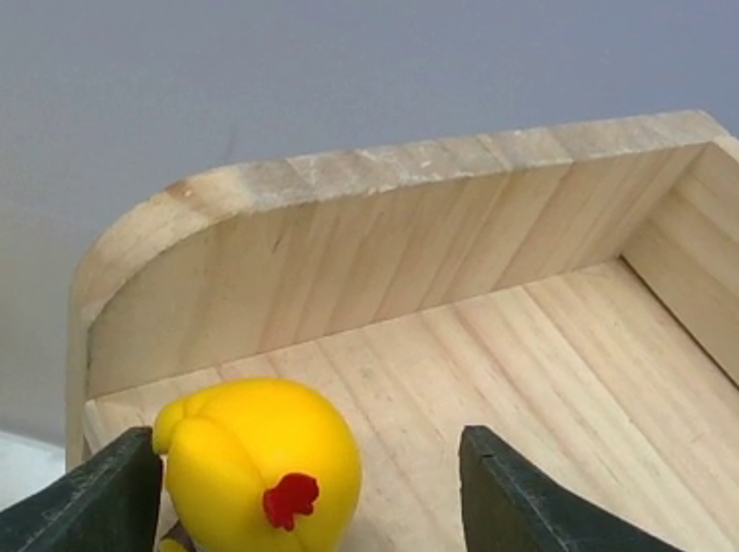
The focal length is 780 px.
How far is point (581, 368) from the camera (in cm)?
23.0
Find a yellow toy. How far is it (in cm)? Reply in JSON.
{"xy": [262, 477], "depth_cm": 11.9}
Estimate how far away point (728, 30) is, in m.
0.353
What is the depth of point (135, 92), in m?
0.415
